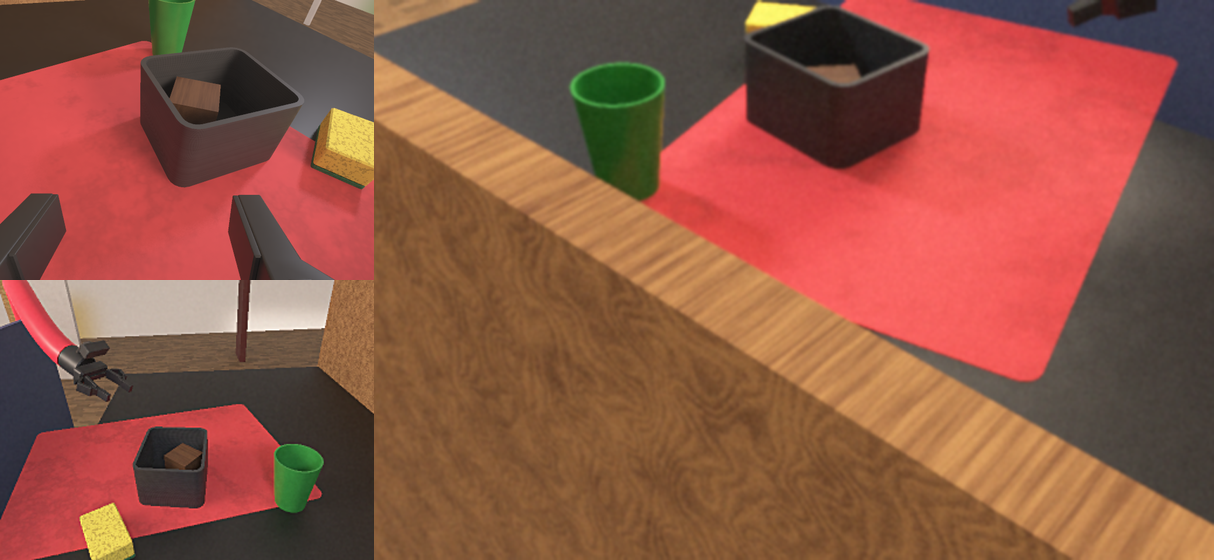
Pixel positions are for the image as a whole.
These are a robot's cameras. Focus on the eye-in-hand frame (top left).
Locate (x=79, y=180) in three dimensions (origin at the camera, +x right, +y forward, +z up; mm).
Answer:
(-112, 250, -42)

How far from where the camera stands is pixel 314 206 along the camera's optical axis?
0.890ft

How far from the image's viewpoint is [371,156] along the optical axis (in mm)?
285

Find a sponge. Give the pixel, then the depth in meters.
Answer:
(348,149), 0.288 meters

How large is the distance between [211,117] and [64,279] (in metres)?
0.202

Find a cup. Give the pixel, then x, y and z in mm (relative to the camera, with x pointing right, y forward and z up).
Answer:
[169, 24], at (-30, 397, 188)

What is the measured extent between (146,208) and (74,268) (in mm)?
77

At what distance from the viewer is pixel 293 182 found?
0.290m

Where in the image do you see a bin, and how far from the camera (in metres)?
(221, 139), 0.227 metres

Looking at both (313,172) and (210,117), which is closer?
(210,117)

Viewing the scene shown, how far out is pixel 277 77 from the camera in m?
0.283

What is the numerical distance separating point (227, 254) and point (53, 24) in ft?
1.783

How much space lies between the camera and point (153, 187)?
25.7cm

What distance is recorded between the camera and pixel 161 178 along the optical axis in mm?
267

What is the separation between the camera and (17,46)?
0.419 meters

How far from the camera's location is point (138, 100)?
35.8cm

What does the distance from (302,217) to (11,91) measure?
1.322ft

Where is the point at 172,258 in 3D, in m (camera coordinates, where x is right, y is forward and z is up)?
(-0.013, 0.210, -0.103)

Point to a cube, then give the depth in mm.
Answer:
(196, 100), 277 mm
